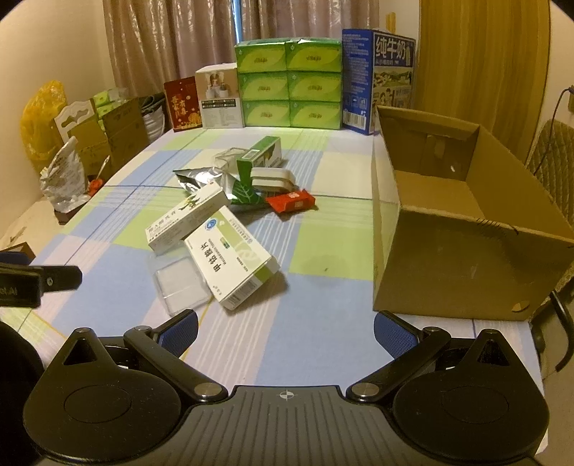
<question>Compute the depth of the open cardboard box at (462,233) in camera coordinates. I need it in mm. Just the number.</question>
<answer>174</answer>
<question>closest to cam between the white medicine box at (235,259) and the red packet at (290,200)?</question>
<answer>white medicine box</answer>
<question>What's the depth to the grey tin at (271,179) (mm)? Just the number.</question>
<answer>393</answer>
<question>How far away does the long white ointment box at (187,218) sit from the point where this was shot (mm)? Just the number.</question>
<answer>336</answer>
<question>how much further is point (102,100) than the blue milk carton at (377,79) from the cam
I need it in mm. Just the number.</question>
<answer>575</answer>
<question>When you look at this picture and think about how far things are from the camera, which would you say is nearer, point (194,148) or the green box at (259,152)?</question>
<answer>green box at (259,152)</answer>
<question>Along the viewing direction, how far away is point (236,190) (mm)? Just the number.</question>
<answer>385</answer>
